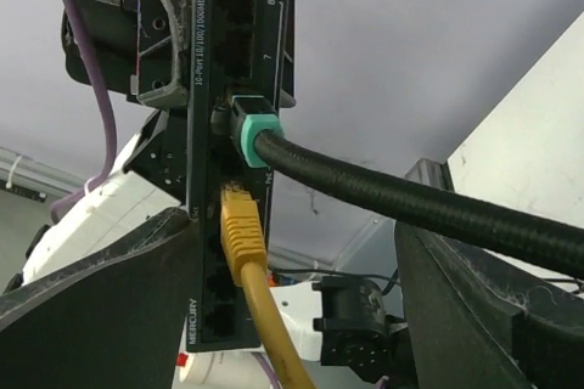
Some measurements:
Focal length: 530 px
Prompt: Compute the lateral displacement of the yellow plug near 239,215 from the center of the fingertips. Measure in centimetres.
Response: Left: 1.5 cm

